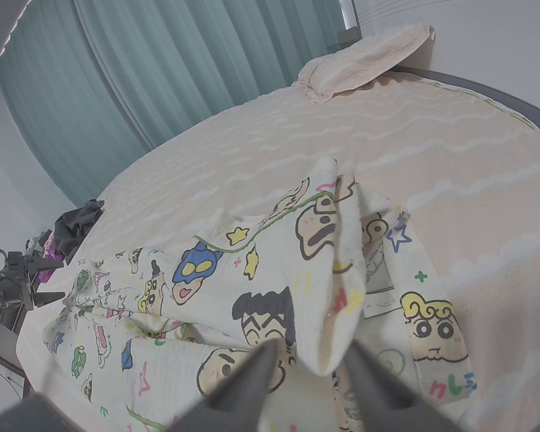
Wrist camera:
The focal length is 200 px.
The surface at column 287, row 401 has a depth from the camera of 2.4 in.
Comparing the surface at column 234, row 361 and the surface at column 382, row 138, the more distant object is the surface at column 382, row 138.
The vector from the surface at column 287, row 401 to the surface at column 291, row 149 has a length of 12.2 in.
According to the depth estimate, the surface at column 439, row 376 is 2.2 in from the camera.
